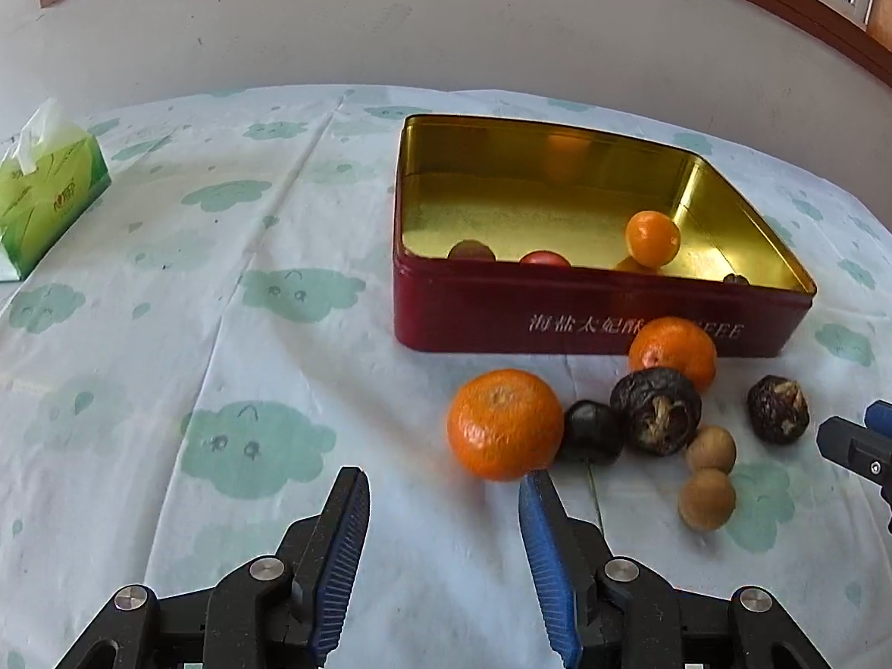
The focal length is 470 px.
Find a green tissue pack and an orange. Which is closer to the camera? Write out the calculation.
Green tissue pack: at (57, 186), depth ~ 24.7 cm
Orange: at (504, 419), depth ~ 15.6 cm
Depths: 15.6 < 24.7
Answer: orange
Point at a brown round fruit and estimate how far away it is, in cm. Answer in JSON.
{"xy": [705, 501], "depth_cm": 15.0}
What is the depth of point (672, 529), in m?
0.16
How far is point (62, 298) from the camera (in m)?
0.22
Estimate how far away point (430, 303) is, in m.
0.19
